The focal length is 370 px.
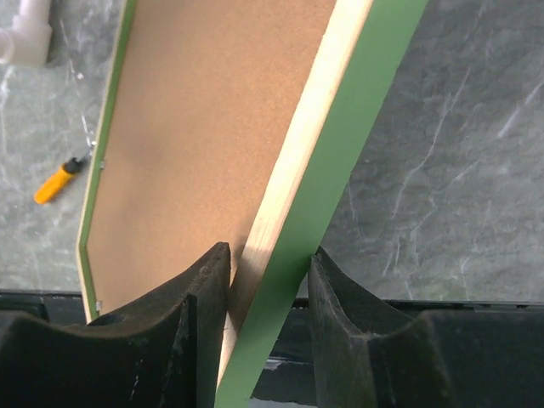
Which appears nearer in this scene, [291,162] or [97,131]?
[291,162]

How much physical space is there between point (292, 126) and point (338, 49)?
0.027 meters

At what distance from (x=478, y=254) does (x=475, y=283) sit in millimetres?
26

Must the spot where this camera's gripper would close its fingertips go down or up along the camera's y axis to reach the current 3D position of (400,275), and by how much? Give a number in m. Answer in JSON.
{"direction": "down", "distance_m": 0.047}

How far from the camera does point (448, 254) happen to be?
31.1 centimetres

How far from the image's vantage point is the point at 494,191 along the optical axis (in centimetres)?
28.8

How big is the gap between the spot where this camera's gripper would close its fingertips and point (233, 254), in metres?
0.015

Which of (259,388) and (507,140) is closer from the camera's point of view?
(507,140)

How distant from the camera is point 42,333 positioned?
0.040 metres

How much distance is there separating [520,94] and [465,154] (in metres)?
0.056

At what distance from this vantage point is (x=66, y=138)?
0.432 m

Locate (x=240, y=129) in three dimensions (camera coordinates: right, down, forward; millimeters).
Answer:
(-14, -33, 164)

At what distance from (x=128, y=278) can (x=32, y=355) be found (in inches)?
10.20

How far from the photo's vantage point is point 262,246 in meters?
0.128

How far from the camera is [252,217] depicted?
146 mm

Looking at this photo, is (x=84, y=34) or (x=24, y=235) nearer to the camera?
(x=84, y=34)

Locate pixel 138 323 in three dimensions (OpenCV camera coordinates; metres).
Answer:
(-0.025, 0.023, 0.070)

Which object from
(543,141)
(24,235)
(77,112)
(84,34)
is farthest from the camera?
(24,235)

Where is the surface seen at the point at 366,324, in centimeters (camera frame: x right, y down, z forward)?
(1.7, 2.2, 6.6)

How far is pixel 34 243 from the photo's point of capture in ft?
1.615

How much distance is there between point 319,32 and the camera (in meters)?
0.127

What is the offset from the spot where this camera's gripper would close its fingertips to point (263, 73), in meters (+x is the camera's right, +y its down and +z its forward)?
(-0.002, -0.073, 0.005)

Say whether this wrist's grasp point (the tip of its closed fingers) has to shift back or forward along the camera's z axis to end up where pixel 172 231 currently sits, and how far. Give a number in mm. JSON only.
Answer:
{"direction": "forward", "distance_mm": 68}

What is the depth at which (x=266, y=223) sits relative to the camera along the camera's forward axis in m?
0.127

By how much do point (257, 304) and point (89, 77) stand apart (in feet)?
1.221

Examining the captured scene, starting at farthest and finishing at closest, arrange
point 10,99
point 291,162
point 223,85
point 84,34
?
1. point 10,99
2. point 84,34
3. point 223,85
4. point 291,162

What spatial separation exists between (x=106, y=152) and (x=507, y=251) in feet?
1.299
